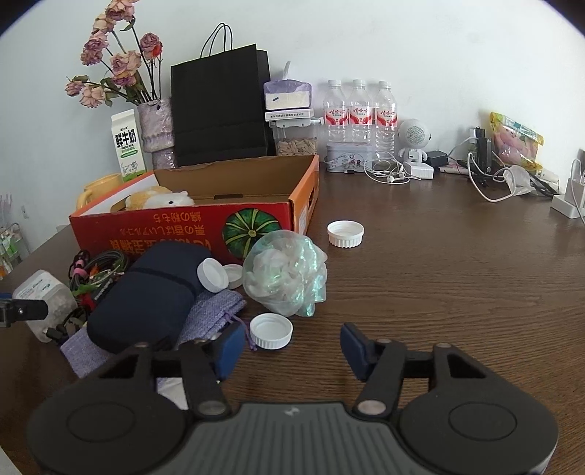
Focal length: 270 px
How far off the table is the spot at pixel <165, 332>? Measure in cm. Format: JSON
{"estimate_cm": 3.4}
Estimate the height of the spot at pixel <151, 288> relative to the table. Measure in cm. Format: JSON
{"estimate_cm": 4.3}
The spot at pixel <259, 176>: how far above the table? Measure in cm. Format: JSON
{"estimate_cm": 3.7}
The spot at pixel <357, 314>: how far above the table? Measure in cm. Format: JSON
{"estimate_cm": 0.0}
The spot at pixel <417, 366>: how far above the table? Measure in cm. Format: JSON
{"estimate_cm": 7.3}
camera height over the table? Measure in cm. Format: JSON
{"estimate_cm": 15.1}
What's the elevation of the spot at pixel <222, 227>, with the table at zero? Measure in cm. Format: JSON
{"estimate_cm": 4.9}
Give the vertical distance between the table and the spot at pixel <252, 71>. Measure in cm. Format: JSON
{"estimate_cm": 25.2}
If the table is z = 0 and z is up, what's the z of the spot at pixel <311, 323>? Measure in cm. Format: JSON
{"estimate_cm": 0.0}
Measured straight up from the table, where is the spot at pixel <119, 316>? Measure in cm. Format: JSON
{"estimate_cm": 4.5}
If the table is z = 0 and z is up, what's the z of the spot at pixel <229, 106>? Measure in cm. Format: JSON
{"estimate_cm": 17.5}
